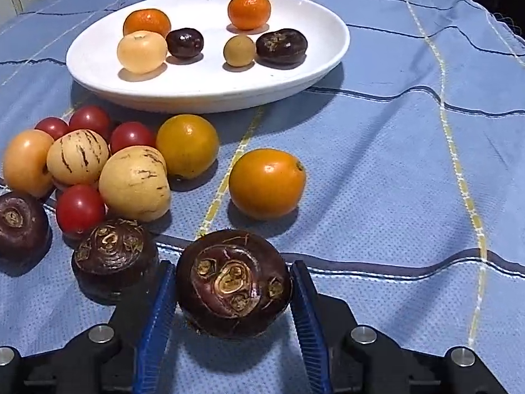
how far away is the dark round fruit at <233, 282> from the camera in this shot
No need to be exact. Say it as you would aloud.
Eleven centimetres.
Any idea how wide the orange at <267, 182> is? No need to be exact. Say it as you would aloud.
Four centimetres.
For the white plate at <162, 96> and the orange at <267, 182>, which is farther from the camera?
The white plate.
